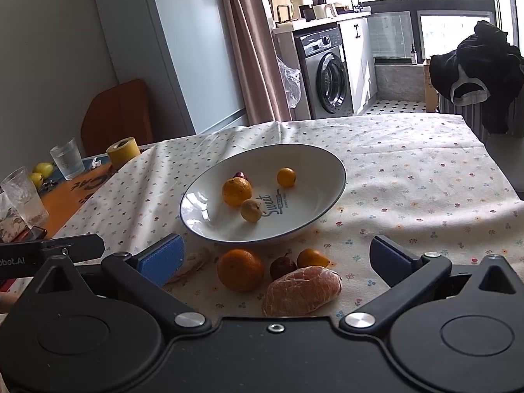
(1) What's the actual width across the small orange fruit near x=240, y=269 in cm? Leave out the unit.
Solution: 4.4
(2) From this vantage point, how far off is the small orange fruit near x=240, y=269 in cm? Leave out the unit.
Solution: 24.4
